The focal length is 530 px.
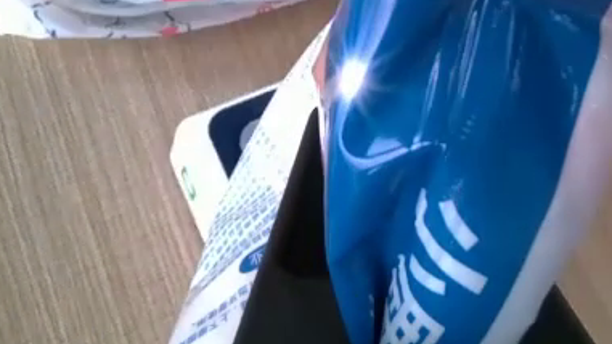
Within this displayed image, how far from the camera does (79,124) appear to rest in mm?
302

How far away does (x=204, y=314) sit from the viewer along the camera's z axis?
4.48 inches

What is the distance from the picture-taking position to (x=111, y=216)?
291mm

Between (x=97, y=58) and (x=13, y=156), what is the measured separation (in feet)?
0.24

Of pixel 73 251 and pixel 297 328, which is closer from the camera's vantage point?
pixel 297 328

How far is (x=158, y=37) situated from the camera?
0.33 metres

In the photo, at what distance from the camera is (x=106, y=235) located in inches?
11.35

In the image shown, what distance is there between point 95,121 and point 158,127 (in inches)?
1.37

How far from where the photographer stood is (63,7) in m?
0.28

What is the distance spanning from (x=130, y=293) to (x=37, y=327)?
46mm

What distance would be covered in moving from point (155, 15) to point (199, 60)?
0.04 meters

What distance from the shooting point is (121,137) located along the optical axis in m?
0.30

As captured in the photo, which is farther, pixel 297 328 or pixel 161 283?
pixel 161 283

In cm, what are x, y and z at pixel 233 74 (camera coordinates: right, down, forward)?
(-4.5, -6.2, 33.2)

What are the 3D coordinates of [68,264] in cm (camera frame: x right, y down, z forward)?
(-12.3, 4.8, 28.0)

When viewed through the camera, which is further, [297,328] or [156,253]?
[156,253]

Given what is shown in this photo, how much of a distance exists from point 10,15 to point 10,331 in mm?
166

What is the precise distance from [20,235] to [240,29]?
0.18 m

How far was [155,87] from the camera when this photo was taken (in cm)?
31.8

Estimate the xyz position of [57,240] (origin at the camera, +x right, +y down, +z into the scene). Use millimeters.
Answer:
(-130, 36, 282)

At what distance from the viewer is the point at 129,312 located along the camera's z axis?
11.01 inches
